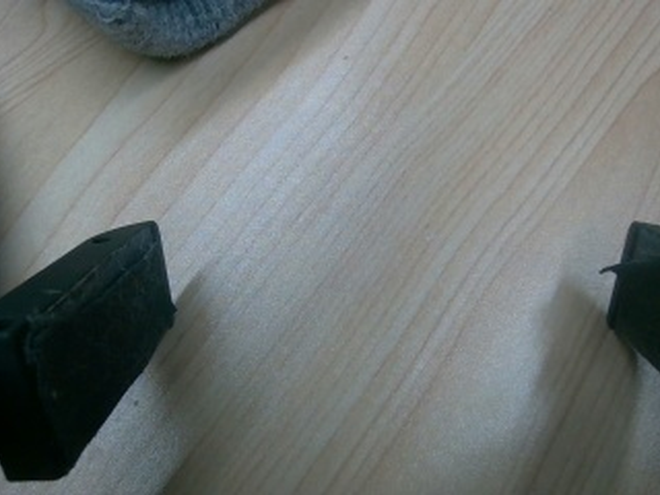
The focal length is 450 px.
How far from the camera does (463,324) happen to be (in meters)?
0.094

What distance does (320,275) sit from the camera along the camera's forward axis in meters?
0.100

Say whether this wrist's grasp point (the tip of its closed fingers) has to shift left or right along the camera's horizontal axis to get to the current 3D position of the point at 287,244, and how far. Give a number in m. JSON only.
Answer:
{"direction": "left", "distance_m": 0.027}

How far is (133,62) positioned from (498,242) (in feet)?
0.355

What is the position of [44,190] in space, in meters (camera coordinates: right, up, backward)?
(-0.069, 0.014, -0.112)

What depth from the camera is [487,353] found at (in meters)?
0.091

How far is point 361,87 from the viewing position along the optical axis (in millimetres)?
119

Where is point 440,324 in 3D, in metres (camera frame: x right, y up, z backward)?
(0.024, -0.017, -0.094)

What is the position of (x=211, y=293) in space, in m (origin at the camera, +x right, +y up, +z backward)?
(-0.026, -0.010, -0.100)

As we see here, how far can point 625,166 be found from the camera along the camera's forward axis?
0.348 ft

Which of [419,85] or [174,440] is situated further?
[419,85]

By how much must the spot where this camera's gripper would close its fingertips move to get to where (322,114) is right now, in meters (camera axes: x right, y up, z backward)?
(-0.019, 0.036, -0.006)

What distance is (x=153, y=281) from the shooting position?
81 mm

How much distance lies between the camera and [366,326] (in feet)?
0.312

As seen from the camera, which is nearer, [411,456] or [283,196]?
[411,456]

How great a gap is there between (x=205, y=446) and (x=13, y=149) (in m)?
0.089

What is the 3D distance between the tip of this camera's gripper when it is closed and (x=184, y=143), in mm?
61

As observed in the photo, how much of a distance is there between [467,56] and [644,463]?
105 millimetres

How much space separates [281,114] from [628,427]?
0.105 meters

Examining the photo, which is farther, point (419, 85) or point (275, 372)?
point (419, 85)

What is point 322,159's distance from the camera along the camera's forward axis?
4.38 inches

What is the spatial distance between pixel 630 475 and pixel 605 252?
0.151 feet

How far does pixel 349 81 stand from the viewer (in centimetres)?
12.0

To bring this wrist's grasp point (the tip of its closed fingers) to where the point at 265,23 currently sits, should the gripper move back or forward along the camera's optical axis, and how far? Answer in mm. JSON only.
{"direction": "forward", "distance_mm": 19}
